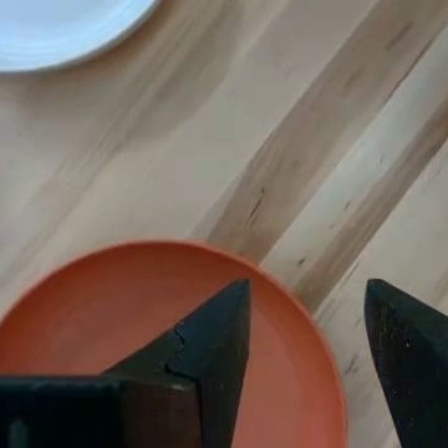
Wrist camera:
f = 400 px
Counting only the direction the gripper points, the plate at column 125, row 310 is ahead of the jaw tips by 10.6 centimeters.
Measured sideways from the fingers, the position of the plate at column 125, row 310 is 9.8 centimeters left.
